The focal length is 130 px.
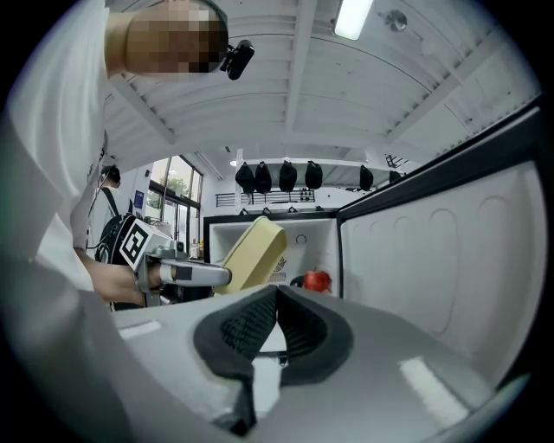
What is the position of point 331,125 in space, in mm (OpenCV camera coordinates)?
(946, -1651, 1876)

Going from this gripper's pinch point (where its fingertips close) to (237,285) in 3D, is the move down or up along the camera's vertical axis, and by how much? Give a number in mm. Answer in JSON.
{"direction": "down", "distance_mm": 40}

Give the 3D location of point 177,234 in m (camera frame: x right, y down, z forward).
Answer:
(-3.766, 0.538, 4.218)

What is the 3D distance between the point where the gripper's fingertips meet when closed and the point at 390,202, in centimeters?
20.3

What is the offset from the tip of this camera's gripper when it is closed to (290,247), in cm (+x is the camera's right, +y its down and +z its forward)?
(6.4, 6.8, 46.4)

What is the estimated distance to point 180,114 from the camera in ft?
4.268

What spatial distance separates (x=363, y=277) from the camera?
0.235 metres

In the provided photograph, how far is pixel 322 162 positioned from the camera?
45.27 inches

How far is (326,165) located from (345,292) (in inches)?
48.10

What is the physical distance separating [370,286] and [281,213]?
28.4 cm

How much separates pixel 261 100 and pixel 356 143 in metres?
1.725

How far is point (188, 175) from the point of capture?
483.1cm

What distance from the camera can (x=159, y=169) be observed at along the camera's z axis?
3.282 m

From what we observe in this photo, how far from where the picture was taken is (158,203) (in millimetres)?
3399

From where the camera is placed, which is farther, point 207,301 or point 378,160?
point 378,160

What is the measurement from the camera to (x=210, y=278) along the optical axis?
158 millimetres

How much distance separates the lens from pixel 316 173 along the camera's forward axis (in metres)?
1.047

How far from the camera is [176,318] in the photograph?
0.136 feet

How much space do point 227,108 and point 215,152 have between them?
3.923 metres

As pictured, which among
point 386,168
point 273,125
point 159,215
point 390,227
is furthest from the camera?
point 159,215

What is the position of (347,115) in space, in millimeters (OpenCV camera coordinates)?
(1140, -1716, 1628)

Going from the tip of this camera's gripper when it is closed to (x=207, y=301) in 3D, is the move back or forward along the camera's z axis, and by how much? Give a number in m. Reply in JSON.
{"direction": "back", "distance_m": 0.042}

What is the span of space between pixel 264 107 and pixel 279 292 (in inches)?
85.56

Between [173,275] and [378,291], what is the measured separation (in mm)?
331

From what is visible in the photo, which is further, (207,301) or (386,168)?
(386,168)

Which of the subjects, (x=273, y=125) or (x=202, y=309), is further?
(x=273, y=125)

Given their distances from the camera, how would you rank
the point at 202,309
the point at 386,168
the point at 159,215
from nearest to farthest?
1. the point at 202,309
2. the point at 386,168
3. the point at 159,215
